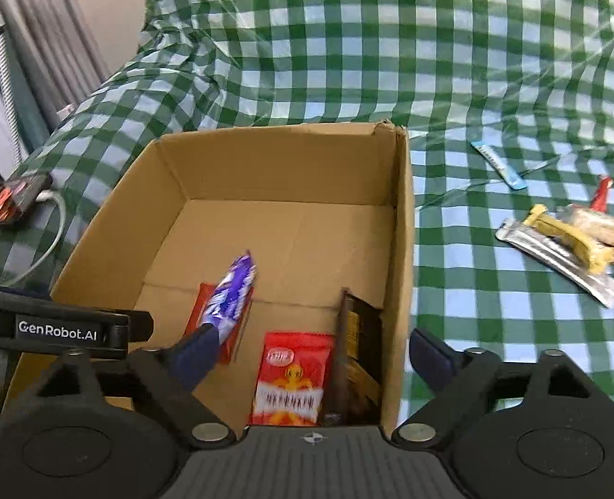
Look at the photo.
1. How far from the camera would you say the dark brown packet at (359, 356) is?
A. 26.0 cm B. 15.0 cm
A
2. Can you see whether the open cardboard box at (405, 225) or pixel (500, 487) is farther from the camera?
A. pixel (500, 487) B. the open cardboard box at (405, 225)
B
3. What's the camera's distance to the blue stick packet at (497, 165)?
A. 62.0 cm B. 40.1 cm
B
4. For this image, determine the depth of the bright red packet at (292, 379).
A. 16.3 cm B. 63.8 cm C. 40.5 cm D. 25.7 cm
D
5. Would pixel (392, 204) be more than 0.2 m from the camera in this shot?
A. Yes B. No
A
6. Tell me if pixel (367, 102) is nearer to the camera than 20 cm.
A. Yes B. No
B
